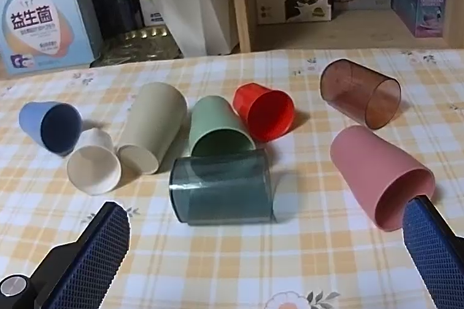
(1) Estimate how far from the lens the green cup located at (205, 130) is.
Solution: 15.3 inches
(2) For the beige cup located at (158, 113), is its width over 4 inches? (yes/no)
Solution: no
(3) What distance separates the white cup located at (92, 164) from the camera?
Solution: 16.0 inches
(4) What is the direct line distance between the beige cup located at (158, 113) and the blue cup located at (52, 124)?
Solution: 6.5 inches
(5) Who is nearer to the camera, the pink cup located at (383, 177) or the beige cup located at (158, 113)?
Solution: the pink cup
